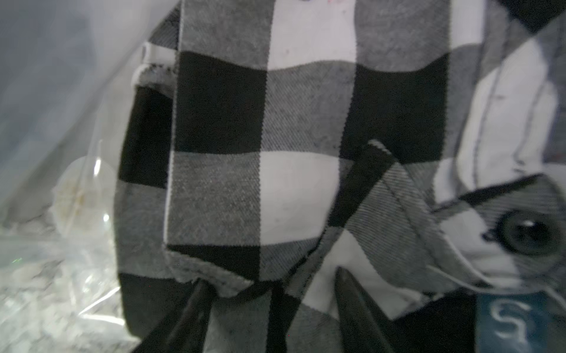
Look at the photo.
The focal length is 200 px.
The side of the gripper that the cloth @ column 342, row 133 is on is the right.
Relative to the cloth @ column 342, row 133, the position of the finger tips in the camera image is lower.
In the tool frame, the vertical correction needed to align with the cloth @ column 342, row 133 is 6.0 cm up.
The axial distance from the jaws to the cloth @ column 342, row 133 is 3.3 cm.
